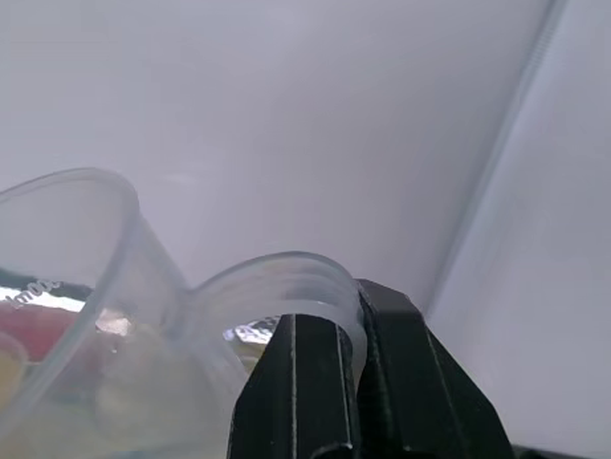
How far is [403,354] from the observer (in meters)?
0.071

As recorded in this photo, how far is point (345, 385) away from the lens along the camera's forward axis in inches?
2.61

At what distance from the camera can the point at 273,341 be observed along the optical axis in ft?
0.249

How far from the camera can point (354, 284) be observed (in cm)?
9.2

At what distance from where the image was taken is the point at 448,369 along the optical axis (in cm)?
7.0

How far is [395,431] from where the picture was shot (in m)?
0.062

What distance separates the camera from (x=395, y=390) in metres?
0.066

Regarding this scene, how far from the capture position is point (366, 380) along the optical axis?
73 mm

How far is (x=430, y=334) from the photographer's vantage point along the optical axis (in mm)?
76
